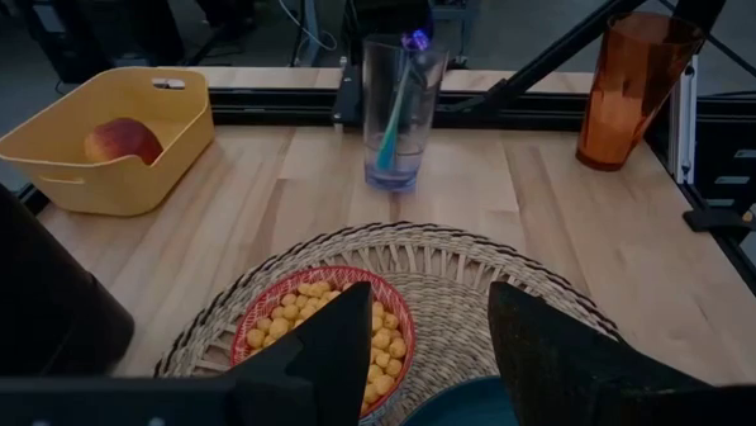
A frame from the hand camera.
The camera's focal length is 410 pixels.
**Question:** If I want the jaws centered on the teal plate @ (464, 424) vertically in the wrist view, how far up or down do I go?
(1) up 0.152 m (2) down 0.152 m
**Answer:** (2) down 0.152 m

**Question:** Are my finger tips less than 1 m off from the apple?
(1) Yes (2) No
**Answer:** (1) Yes

**Question:** The orange tumbler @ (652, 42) sideways from the fingers: how far?
(1) left 0.233 m (2) right 0.233 m
**Answer:** (2) right 0.233 m

